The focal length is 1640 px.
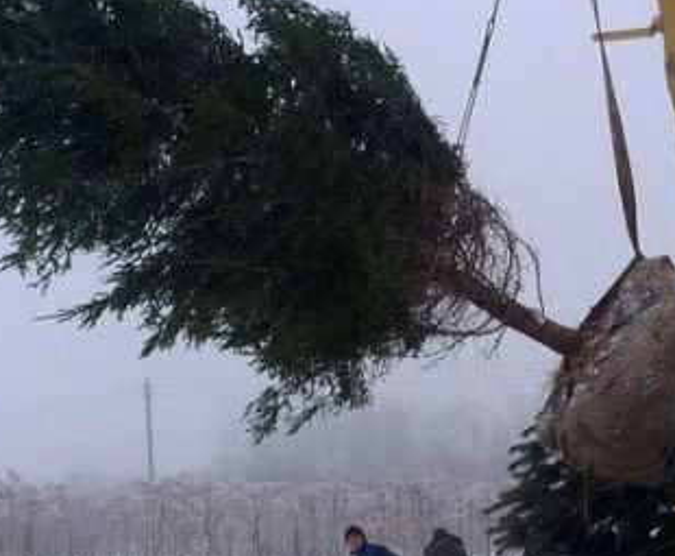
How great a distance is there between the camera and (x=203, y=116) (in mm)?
9822

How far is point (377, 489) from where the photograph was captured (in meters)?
46.6

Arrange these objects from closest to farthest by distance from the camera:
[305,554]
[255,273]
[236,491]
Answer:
[255,273] < [305,554] < [236,491]

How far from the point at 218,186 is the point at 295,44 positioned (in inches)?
39.6

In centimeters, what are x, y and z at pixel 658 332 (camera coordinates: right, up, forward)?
(191, -32, 983)

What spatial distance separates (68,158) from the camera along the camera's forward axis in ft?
32.4

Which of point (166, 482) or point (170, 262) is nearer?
point (170, 262)

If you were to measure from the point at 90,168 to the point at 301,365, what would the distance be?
82.3 inches

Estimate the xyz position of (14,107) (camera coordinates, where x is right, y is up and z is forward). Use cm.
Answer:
(-193, 102, 972)

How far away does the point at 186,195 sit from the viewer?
10.2m

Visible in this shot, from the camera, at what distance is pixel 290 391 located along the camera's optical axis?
38.4 ft

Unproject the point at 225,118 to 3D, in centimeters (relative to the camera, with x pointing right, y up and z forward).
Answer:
(-68, 96, 986)

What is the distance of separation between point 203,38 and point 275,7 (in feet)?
1.67

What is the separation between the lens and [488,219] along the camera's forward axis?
435 inches

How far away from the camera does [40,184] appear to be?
978 cm

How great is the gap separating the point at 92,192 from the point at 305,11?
1.80 meters

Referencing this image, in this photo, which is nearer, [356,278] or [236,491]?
[356,278]

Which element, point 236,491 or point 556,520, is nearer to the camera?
point 556,520

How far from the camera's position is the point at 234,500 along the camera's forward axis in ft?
154

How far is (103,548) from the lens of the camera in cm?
4103

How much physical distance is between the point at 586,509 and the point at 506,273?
64.6 inches

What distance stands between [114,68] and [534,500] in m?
4.14

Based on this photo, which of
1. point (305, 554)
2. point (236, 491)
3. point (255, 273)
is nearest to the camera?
point (255, 273)
